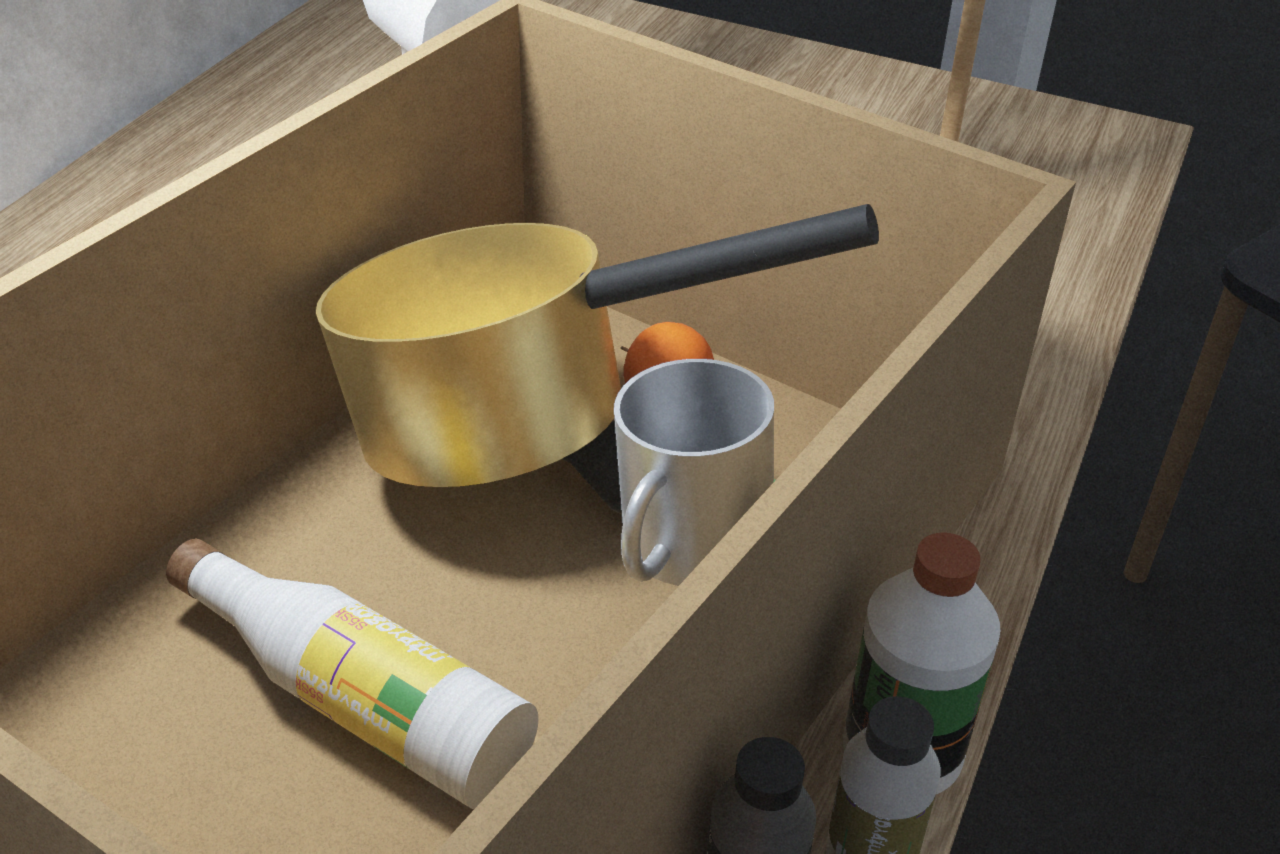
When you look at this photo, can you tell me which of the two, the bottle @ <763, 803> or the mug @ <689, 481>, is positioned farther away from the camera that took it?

the mug

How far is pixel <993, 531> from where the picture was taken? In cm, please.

92.5 cm

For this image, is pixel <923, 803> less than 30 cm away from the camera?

no

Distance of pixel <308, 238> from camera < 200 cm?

yes

